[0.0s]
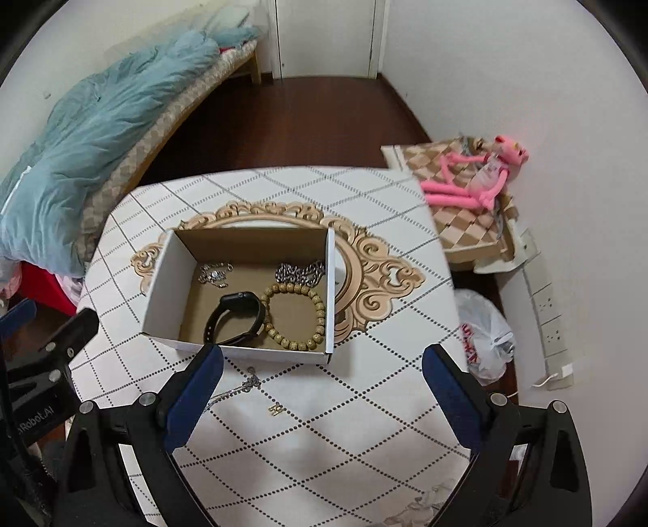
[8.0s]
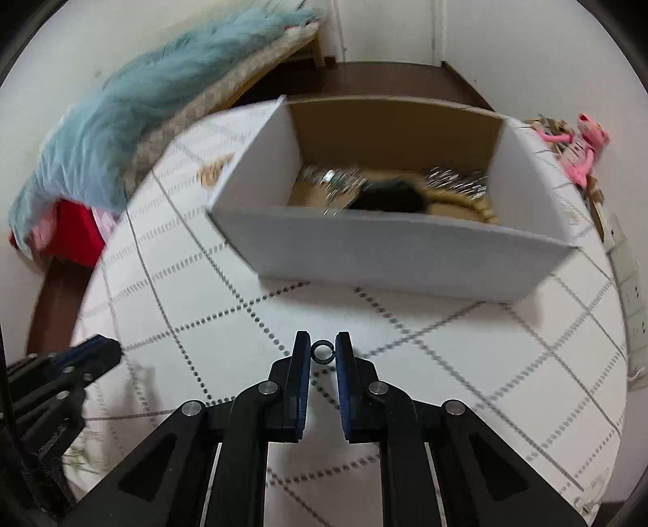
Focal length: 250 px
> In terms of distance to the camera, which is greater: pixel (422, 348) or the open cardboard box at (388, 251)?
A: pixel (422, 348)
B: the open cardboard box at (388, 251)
A
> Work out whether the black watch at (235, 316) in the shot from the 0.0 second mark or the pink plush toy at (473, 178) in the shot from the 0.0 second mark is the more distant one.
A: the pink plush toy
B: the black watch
A
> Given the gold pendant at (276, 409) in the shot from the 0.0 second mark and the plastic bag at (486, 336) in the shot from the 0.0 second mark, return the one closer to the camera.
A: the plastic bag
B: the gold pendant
B
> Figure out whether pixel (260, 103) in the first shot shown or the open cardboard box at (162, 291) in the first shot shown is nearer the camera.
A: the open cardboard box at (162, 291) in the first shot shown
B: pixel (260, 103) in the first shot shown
A
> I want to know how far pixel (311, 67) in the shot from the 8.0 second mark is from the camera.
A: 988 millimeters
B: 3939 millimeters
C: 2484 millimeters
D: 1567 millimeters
D
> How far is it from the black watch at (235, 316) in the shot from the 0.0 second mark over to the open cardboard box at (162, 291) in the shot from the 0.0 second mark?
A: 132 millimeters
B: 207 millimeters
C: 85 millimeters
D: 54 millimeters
C
